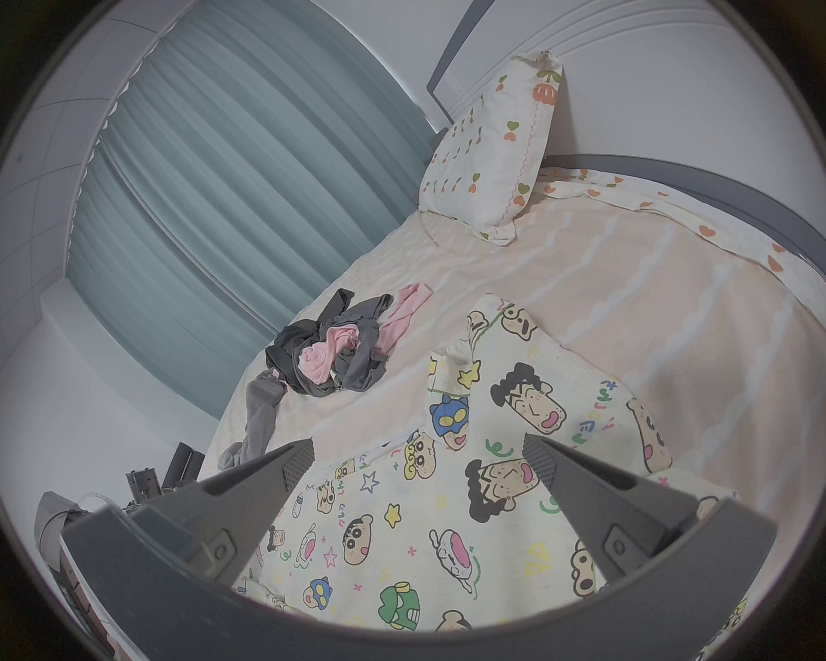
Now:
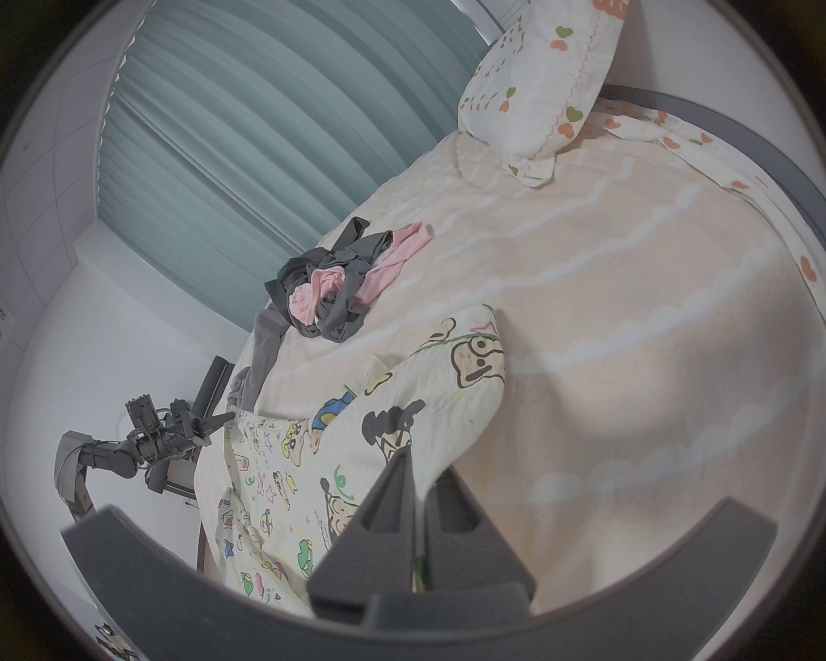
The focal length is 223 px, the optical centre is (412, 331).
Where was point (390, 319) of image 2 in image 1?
[418, 356]
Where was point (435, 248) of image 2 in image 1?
[439, 298]
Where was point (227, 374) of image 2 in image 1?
[194, 462]
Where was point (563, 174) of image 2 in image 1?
[523, 233]
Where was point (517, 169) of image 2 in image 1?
[487, 234]
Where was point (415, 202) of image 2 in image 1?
[401, 270]
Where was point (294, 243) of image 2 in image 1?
[267, 323]
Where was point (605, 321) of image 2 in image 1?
[583, 307]
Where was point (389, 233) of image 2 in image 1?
[386, 296]
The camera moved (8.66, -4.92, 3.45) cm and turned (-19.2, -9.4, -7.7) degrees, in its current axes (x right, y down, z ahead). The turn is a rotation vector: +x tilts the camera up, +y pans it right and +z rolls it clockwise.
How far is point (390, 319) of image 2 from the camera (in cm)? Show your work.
Match in image 1: (418, 356)
Lens distortion: small
Without the rotation = (418, 356) rotated by (19.2, 9.4, 7.7) degrees = (457, 283)
Disparity in x = 457 - 390 = 67 px
Pixels from centre = 457 - 412 = 45 px
Depth = (focal length * move right - pixels from centre * move ahead) / disparity = (223 * 8.66 - 45 * 3.45) / 67 = (1931.18 - 155.25) / 67 = 1775.93 / 67 = 26.5 cm
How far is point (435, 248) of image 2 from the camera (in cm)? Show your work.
Match in image 1: (439, 298)
Lens distortion: small
Without the rotation = (439, 298) rotated by (19.2, 9.4, 7.7) degrees = (493, 219)
Disparity in x = 493 - 435 = 58 px
Pixels from centre = 493 - 412 = 81 px
Depth = (focal length * move right - pixels from centre * move ahead) / disparity = (223 * 8.66 - 81 * 3.45) / 58 = (1931.18 - 279.45) / 58 = 1651.73 / 58 = 28.5 cm
